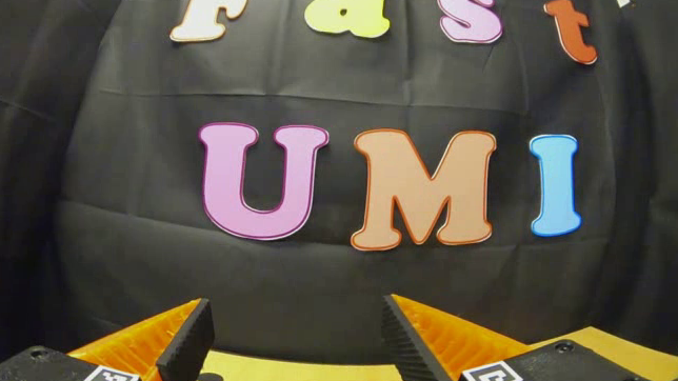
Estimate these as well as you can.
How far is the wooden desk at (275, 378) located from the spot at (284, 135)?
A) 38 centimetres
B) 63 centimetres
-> B)
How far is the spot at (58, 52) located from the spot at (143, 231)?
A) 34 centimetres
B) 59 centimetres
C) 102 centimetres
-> B)
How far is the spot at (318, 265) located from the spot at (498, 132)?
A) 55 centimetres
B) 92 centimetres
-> A)
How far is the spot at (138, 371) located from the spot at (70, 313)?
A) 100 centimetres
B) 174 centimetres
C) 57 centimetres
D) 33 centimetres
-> A)
